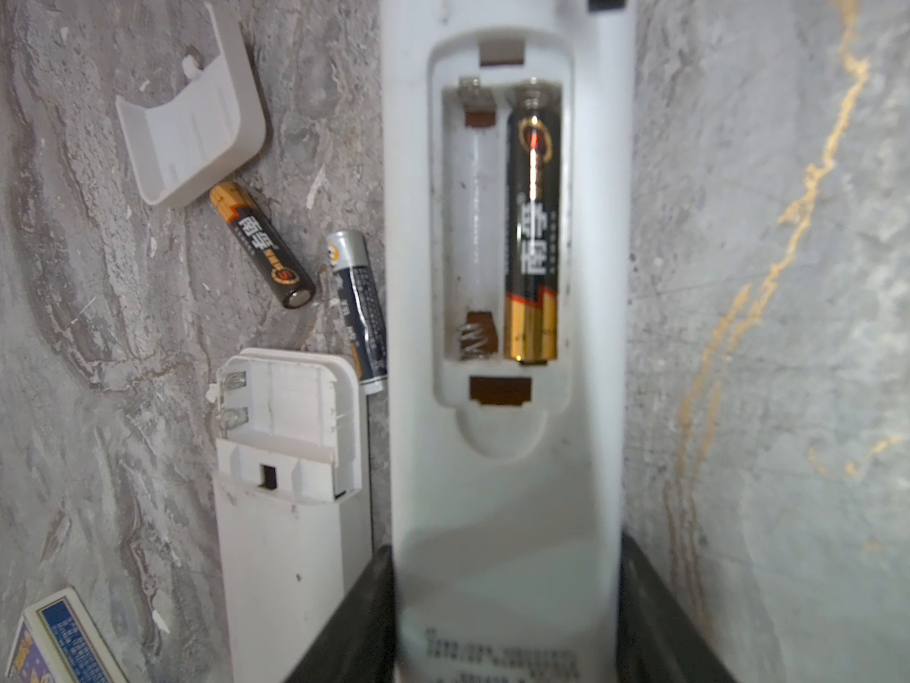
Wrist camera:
the black battery at pixel (345, 241) fingertip range ... 8.6 centimeters
